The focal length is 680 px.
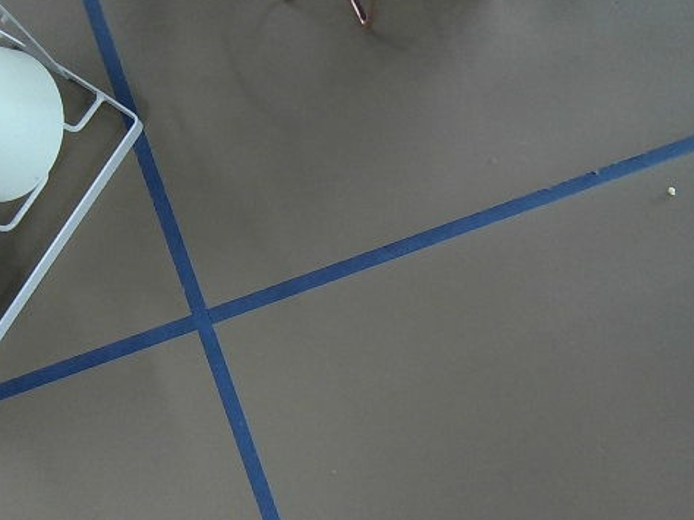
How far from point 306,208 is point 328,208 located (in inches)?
0.55

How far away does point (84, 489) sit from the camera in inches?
16.01

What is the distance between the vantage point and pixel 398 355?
426 mm

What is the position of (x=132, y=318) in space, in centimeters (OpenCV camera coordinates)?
(-13.3, 3.6, 42.0)

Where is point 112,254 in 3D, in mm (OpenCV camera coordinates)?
(-147, -4, 424)

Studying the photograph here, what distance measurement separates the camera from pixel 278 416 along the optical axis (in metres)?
0.418

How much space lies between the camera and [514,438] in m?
0.424

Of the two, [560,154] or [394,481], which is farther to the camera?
[560,154]

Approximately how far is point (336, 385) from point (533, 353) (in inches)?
4.99

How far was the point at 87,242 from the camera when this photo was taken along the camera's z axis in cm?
42.4

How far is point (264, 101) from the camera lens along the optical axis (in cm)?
44.0

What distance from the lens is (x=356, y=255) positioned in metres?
0.432

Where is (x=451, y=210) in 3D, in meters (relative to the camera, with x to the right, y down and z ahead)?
(0.067, -0.032, 0.438)

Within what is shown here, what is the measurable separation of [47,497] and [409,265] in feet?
0.863

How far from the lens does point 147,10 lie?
443mm

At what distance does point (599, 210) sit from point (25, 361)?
0.373 meters

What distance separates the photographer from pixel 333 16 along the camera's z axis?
449mm

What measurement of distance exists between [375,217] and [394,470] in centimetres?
15.9

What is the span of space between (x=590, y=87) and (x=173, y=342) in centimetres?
31.5
